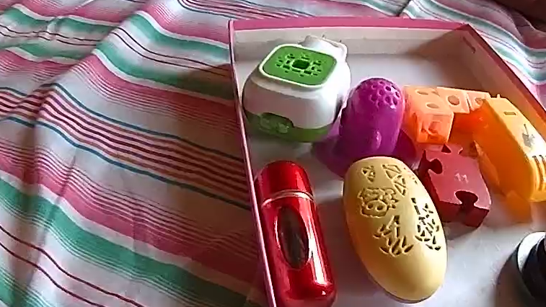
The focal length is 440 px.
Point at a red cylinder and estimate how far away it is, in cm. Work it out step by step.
Pixel: (291, 225)
Endpoints: (265, 246), (321, 232)
Size in the image = √((321 - 265)² + (246 - 232)²) = 58 px
Physical size ≈ 2.4 cm
Depth = focal length × physical size / size in the image = 440 × 2.4 / 58 = 18.2 cm
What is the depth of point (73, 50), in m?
0.303
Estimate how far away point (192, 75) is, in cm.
28.9
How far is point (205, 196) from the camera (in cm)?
22.1
